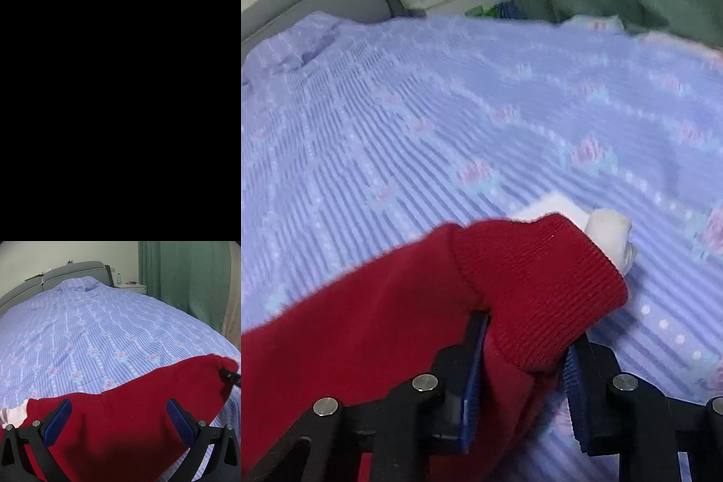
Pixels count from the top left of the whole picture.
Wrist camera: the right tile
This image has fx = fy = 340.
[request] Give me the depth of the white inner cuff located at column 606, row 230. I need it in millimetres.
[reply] 106
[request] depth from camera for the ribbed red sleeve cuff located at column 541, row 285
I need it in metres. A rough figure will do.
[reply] 0.10
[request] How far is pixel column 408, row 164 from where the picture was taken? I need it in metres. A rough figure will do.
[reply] 0.22
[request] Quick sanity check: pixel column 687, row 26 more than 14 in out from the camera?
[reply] yes
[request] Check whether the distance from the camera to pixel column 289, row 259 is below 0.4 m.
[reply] yes
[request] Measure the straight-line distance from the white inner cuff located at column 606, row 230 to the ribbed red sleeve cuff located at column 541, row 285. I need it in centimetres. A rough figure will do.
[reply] 3
